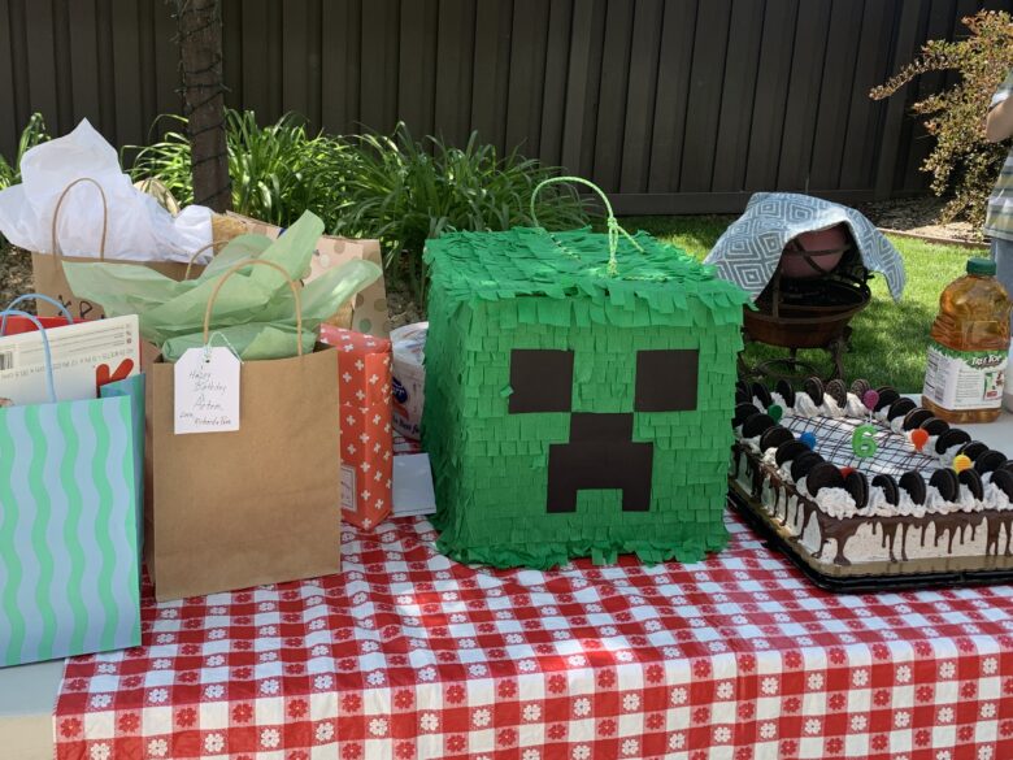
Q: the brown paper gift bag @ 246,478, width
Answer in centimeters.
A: 22.0 cm
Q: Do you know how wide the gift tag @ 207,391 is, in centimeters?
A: 6.5 cm
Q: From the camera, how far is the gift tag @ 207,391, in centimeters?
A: 186.3 cm
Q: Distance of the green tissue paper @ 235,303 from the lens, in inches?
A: 76.7 in
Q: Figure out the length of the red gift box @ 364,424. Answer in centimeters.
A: 23.0 cm
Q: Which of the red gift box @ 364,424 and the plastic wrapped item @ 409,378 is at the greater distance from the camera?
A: the plastic wrapped item
